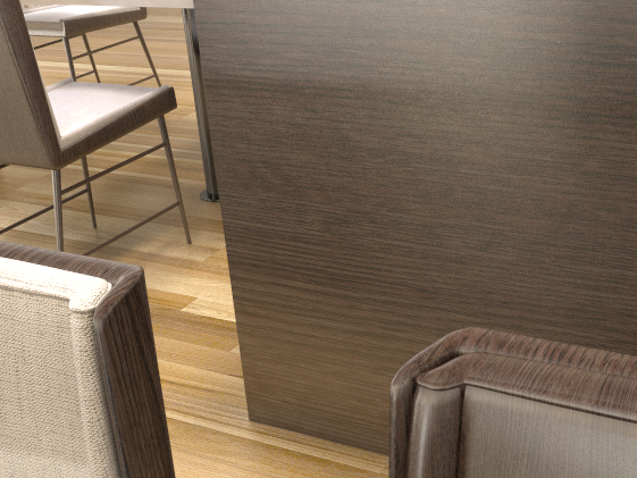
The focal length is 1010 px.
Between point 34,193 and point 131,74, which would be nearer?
point 34,193

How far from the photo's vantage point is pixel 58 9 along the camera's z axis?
14.3 feet

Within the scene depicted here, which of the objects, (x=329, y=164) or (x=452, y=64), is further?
(x=329, y=164)

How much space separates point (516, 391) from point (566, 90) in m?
1.09

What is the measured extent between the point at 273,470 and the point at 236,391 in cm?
32

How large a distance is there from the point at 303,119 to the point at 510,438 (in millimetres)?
1318

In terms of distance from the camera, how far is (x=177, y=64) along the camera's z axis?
17.7ft

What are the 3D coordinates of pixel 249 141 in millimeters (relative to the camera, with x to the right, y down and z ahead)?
(-126, -178, 1851)

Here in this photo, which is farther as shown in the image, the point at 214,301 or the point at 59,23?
the point at 59,23

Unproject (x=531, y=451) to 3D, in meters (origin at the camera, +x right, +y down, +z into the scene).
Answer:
(0.11, 0.10, 0.49)

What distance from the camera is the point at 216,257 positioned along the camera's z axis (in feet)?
9.71

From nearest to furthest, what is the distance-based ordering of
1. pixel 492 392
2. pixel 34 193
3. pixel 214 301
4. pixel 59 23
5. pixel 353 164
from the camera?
pixel 492 392
pixel 353 164
pixel 214 301
pixel 34 193
pixel 59 23

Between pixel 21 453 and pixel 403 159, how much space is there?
1.10 metres

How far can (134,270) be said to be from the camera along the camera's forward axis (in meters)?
0.66

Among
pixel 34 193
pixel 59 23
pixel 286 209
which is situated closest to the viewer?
pixel 286 209

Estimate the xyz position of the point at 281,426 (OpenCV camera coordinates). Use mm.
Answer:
(-78, 390, 2093)

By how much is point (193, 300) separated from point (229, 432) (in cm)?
66

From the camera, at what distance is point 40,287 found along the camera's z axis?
65cm

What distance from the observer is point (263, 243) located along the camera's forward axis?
1.93 m

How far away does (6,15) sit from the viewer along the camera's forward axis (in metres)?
2.38

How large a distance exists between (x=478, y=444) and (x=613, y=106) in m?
1.08

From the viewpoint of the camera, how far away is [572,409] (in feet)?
1.56

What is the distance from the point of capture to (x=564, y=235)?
5.24 ft
